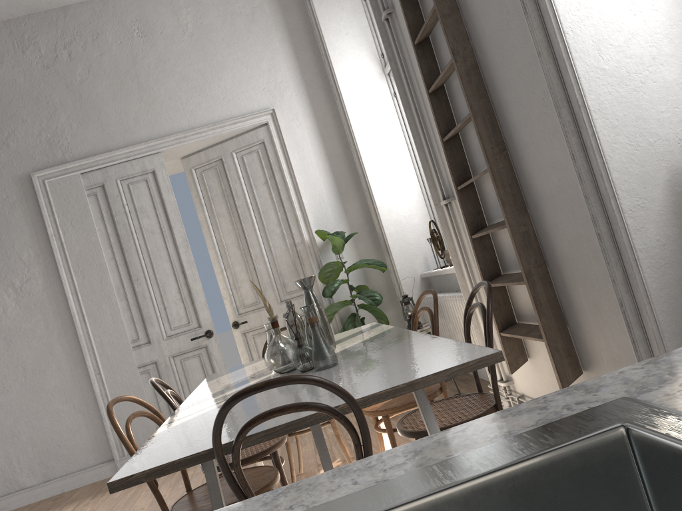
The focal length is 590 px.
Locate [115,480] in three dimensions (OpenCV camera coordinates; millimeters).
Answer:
(-576, 563, 1508)

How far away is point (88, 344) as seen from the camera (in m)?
5.53

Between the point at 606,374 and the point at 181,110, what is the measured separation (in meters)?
5.78

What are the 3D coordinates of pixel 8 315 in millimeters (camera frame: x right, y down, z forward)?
(-3079, 512, 5478)

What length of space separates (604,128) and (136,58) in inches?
198

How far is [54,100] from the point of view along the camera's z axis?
5.65 meters

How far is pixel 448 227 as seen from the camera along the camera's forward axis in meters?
3.65

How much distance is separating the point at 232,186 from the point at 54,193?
65.5 inches

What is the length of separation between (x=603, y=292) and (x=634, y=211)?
0.37 m

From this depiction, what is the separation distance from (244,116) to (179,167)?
1170 millimetres

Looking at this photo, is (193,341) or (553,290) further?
(193,341)

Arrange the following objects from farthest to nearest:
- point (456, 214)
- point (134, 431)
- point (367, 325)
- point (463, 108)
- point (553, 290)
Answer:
point (134, 431), point (367, 325), point (456, 214), point (463, 108), point (553, 290)

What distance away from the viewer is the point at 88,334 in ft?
18.2

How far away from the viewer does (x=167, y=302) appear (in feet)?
18.6

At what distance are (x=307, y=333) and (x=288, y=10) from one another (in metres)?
4.36

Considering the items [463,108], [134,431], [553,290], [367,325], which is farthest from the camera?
[134,431]

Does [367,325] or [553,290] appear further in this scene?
[367,325]

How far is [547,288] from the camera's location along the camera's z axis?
249 cm

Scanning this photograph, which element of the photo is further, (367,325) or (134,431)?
(134,431)

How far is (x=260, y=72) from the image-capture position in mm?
5885

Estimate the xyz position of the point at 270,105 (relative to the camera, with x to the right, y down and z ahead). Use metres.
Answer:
(-0.70, -1.54, 5.87)

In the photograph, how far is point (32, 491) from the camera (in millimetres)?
5370

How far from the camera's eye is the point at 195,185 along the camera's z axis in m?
6.12
